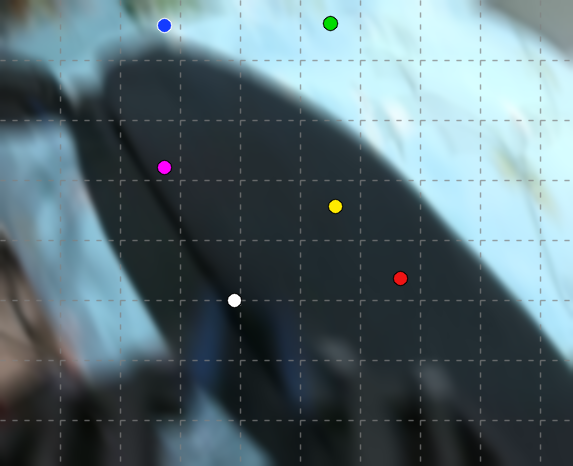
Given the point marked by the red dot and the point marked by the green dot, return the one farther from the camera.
The point marked by the green dot
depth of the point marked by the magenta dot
18.3 cm
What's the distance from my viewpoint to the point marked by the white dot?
13.9 cm
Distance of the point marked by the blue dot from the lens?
36.5 cm
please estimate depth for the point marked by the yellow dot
15.8 cm
